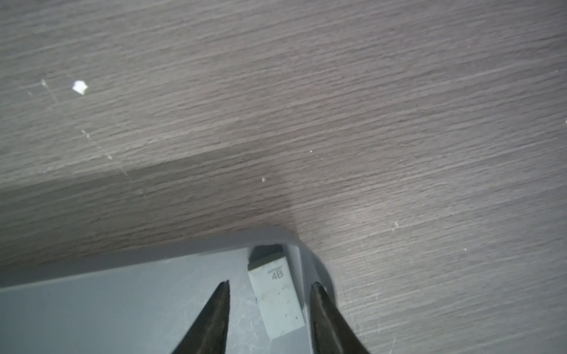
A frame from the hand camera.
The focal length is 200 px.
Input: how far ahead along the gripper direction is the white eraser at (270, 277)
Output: 1.6cm.
